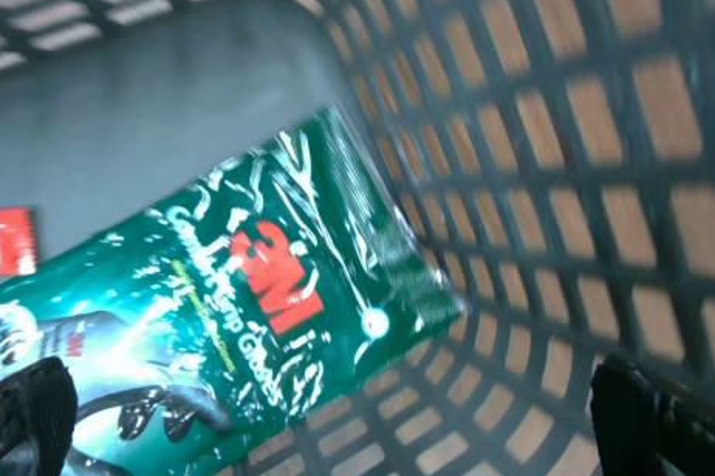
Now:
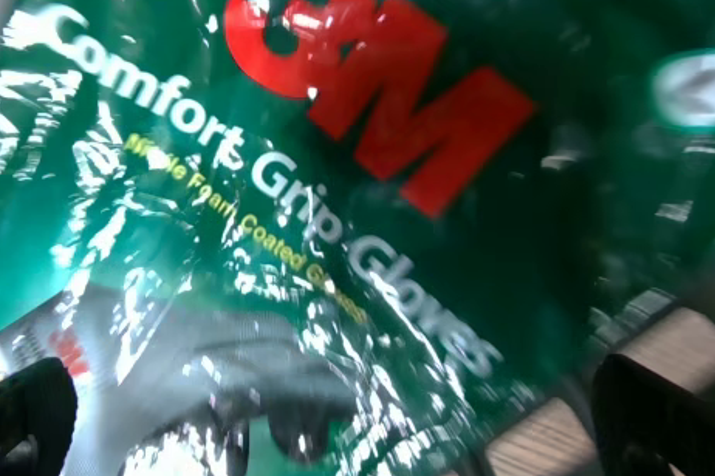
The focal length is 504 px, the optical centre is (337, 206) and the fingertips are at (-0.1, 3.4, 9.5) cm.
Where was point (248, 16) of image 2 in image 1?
[244, 240]
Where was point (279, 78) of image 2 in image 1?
[244, 264]
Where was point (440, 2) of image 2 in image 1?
[305, 263]
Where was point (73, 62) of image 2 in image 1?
[176, 225]
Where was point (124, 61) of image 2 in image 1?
[194, 234]
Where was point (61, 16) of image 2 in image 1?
[178, 211]
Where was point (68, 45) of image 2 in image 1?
[178, 219]
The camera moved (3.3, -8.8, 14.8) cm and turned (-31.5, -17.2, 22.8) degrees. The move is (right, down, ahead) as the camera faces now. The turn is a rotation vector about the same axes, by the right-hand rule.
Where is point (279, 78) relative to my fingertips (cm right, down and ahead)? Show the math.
Match in image 1: (244, 264)
Lens distortion: small
Corrected for the turn = (244, 264) rotated by (31.5, 17.2, -22.8) degrees = (368, -18)
Disparity in y = -18 − 78 = -96 px
Pixels from centre = -18 − 206 = -224 px
Depth = (focal length × move down − pixels from centre × move ahead) / disparity = (504 × (-8.8) − (-224) × 14.8) / (-96) = (-4435.2 − (-3315.2)) / (-96) = -1120 / (-96) = 11.7 cm
Right of the camera = (x − centre x) × depth / focal length = (279 − 337) × 11.7 / 504 = -1.3 cm
Down from the camera = (y − centre y) × depth / focal length = (78 − 206) × 11.7 / 504 = -3.0 cm
From the fingertips = (right, down, depth) − fingertips = (-1.3, -3.0, 11.7) − (-0.1, 3.4, 9.5) = (-1.2, -6.4, 2.2) cm
If I closed now, would that point be between the fingertips? no
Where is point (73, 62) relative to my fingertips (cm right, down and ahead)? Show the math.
Match in image 1: (176, 225)
Lens distortion: small
Corrected for the turn = (176, 225) rotated by (31.5, 17.2, -22.8) degrees = (286, -26)
Disparity in x = 286 − 73 = 213 px
Pixels from centre = 286 − 337 = -51 px
Depth = (focal length × move right − pixels from centre × move ahead) / disparity = (504 × 3.3 − (-51) × 14.8) / 213 = (1663.2 − (-754.8)) / 213 = 2418 / 213 = 11.4 cm
Right of the camera = (x − centre x) × depth / focal length = (73 − 337) × 11.4 / 504 = -6.0 cm
Down from the camera = (y − centre y) × depth / focal length = (62 − 206) × 11.4 / 504 = -3.3 cm
From the fingertips = (right, down, depth) − fingertips = (-6.0, -3.3, 11.4) − (-0.1, 3.4, 9.5) = (-5.9, -6.7, 1.9) cm
If I closed now, would that point be between the fingertips? no
